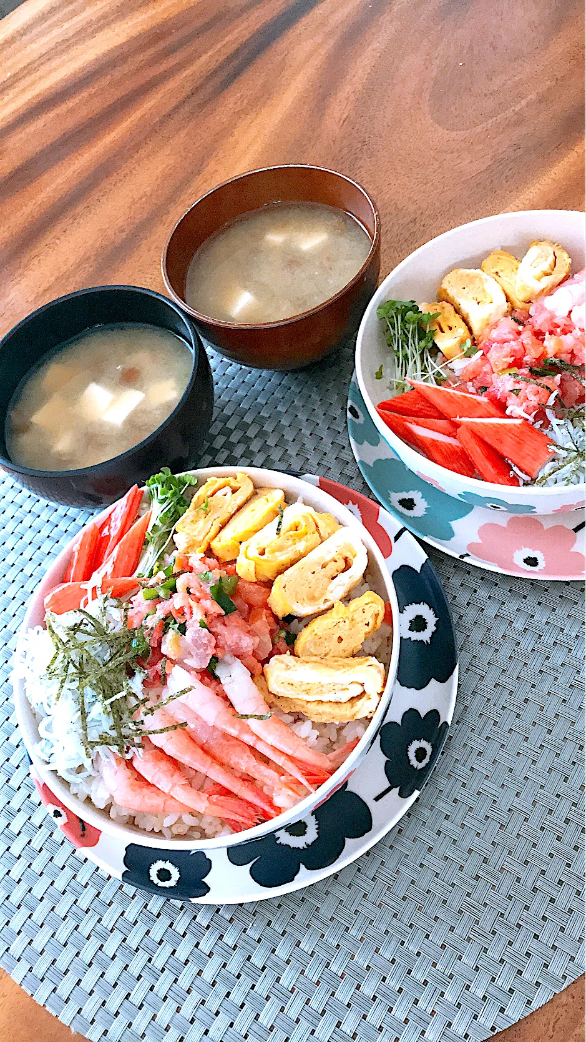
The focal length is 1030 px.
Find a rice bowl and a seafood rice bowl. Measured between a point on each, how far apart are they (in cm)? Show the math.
Rice bowl: pixel (302, 728), depth ≈ 43.7 cm
Seafood rice bowl: pixel (208, 659), depth ≈ 43.4 cm
Difference in the image plane ≈ 4.9 cm
Depth difference = 43.7 − 43.4 = 0.3 cm
Distance = √(difference in the image plane² + depth difference²) = √(4.9² + 0.3²) = 4.9 cm
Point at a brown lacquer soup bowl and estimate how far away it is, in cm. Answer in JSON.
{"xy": [302, 326], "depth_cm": 50.7}
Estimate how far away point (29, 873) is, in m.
0.47
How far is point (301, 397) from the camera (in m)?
0.58
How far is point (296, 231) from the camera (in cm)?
56.4
